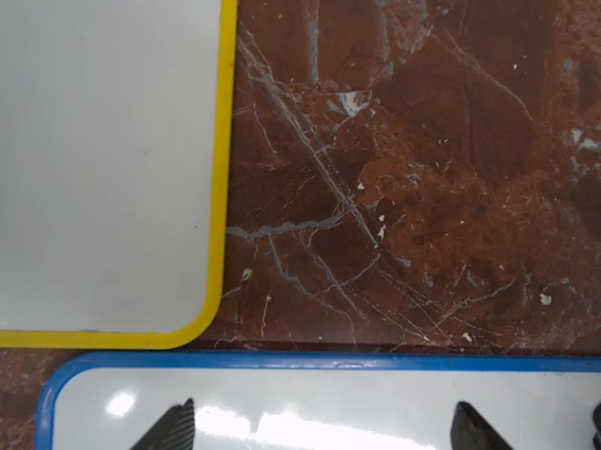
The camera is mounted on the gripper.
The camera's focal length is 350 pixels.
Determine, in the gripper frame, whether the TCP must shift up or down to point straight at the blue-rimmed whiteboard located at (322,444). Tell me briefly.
You'd move down.
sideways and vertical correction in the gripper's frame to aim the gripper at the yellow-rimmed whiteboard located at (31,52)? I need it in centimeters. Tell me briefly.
Shift 10.1 cm left and 8.5 cm up.
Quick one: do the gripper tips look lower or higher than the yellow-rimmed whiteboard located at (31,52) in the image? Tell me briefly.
In the image, the gripper tips appear lower than the yellow-rimmed whiteboard located at (31,52).
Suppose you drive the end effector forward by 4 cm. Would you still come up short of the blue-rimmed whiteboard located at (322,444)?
nope
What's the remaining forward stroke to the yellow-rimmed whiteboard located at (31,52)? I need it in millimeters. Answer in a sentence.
The axial distance from the jaws to the yellow-rimmed whiteboard located at (31,52) is 74 mm.
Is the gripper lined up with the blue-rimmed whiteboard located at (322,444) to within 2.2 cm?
nope
